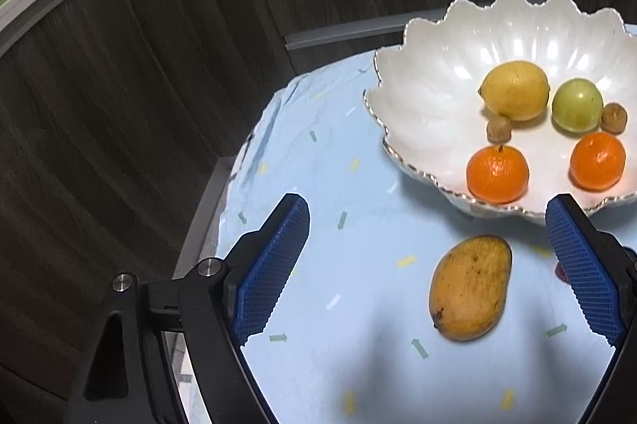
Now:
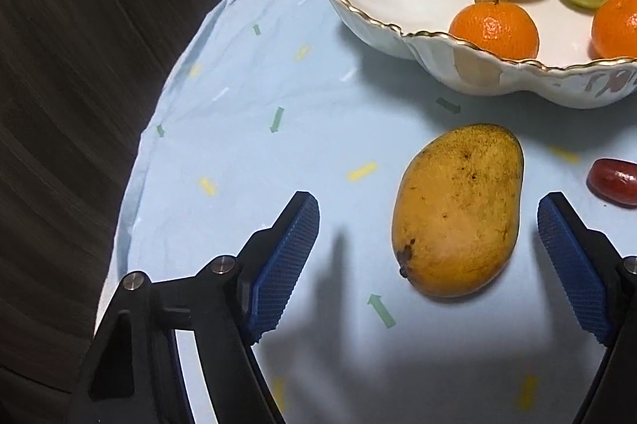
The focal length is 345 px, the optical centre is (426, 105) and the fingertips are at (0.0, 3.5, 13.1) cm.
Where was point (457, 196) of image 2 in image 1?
[468, 284]
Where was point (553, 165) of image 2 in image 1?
[533, 259]
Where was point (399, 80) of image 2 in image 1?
[429, 194]
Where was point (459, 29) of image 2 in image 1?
[474, 171]
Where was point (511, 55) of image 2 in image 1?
[507, 193]
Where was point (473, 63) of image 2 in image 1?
[480, 208]
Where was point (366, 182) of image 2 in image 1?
[409, 268]
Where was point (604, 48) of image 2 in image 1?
[577, 176]
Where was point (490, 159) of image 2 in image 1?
[489, 261]
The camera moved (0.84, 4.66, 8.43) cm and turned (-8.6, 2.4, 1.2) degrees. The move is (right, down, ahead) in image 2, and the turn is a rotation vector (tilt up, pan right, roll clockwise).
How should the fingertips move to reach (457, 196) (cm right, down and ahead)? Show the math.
In image 1: (468, 284)
Lens distortion: too large to triangulate
Depth by eye: about 11.6 cm
Right of the camera: about 1.1 cm
Down from the camera: about 3.2 cm
Offset = (right, down, depth) - fingertips = (1.1, 3.2, 11.6) - (0.0, 3.5, 13.1) = (1.1, -0.3, -1.5) cm
If I closed now, would that point be between the fingertips? yes
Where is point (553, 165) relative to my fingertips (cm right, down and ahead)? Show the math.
In image 1: (533, 259)
Lens distortion: too large to triangulate
Depth by eye: about 15.5 cm
Right of the camera: about 6.1 cm
Down from the camera: about 2.8 cm
Offset = (right, down, depth) - fingertips = (6.1, 2.8, 15.5) - (0.0, 3.5, 13.1) = (6.1, -0.7, 2.4) cm
If I closed now, would that point be between the fingertips? no
